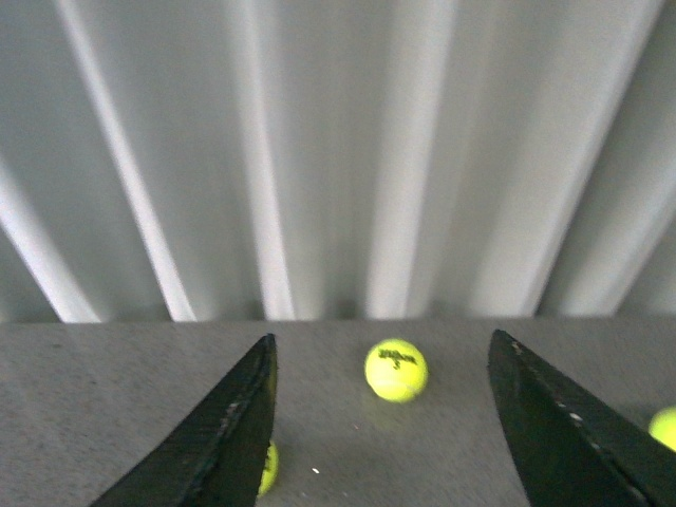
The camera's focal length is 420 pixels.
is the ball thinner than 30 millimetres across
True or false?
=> False.
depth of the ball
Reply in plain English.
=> The ball appears at a camera distance of 463 millimetres.
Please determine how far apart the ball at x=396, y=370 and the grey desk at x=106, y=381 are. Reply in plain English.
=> The vector from the ball to the grey desk has a length of 345 millimetres.
